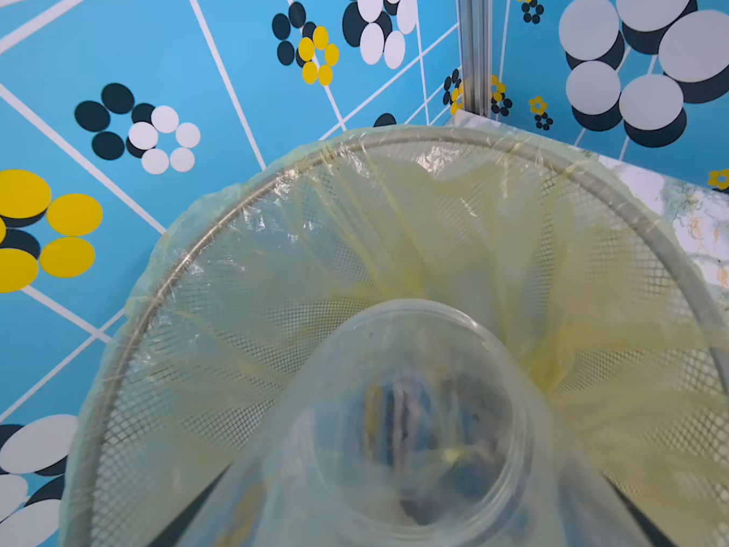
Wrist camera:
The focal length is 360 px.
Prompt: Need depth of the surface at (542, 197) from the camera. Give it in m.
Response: ~0.188 meters

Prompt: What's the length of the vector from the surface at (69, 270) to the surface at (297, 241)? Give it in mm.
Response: ~205 millimeters

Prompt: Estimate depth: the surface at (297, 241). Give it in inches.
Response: ~9.5 inches

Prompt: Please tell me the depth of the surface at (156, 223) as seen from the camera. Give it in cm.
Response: ~34.5 centimeters

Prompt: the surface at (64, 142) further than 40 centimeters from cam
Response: no

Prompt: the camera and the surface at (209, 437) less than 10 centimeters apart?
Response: no

